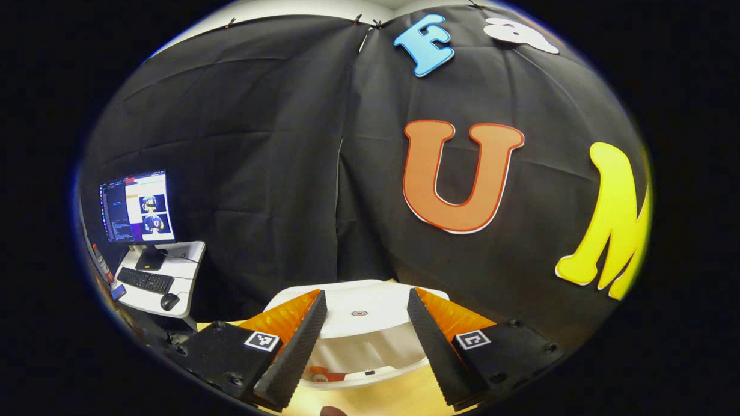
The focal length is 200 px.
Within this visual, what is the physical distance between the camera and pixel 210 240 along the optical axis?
2.187 ft

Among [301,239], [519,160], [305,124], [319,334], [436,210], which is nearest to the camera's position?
[319,334]

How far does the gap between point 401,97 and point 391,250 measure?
52.3 centimetres

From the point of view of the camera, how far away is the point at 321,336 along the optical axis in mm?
108

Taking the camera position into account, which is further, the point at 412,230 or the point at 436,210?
the point at 412,230

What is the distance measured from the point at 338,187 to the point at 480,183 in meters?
0.486

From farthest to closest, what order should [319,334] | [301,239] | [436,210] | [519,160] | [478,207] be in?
[301,239] → [436,210] → [478,207] → [519,160] → [319,334]

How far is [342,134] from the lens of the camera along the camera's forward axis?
63.9 cm

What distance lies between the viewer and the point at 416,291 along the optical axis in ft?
0.449

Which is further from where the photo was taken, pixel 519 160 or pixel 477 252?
pixel 477 252

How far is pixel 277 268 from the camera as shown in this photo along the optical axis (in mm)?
752

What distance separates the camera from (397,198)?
1.704 feet

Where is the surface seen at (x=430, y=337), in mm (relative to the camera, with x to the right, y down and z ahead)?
(34, 82, 81)

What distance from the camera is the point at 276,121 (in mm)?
578

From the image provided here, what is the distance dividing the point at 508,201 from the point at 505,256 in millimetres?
129

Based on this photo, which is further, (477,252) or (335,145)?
(335,145)

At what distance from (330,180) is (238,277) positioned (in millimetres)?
725

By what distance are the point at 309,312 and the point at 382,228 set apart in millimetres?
479

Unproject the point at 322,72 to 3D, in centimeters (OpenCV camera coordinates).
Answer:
(-18.2, -59.4, 54.8)

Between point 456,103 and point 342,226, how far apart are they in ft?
1.950

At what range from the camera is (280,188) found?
0.664 metres

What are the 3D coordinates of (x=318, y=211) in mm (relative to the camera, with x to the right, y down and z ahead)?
(-191, 13, 701)

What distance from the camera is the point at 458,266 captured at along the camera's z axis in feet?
1.324
